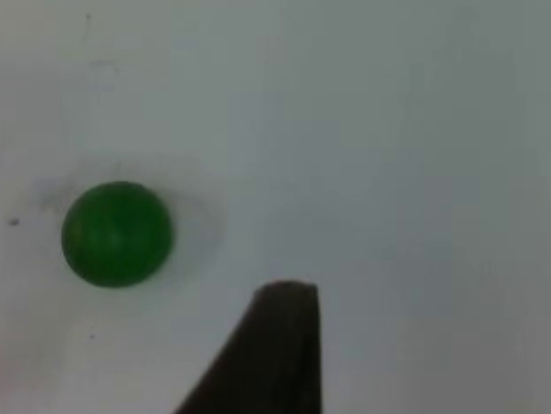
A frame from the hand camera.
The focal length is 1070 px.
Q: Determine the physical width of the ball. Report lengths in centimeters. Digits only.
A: 4.6
